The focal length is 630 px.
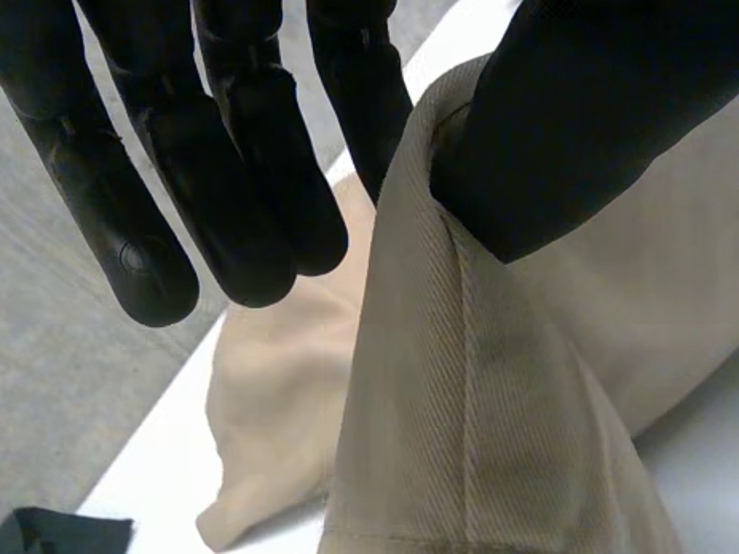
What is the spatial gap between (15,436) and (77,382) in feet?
0.250

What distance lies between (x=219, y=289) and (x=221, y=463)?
299 millimetres

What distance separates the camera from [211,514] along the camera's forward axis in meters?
0.378

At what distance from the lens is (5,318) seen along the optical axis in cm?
58.1

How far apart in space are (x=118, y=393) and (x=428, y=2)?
68.3 cm

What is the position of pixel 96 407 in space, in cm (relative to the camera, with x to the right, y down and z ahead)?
(-28.2, 13.5, 62.3)

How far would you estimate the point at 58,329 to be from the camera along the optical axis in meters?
0.608

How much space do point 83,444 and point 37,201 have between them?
25.0 cm

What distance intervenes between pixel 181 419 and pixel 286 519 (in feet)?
0.836

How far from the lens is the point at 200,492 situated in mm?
432

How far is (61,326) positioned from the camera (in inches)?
24.01

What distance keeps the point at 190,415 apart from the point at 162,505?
104 millimetres

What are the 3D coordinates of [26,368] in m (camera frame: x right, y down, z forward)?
(-0.337, 0.089, 0.589)

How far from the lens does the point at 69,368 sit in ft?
2.004

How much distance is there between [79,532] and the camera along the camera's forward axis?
47.1 centimetres

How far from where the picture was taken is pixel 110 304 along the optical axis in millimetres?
639

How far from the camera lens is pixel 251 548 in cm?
34.7

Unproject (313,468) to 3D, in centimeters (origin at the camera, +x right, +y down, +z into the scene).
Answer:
(-3.1, 10.8, 34.6)
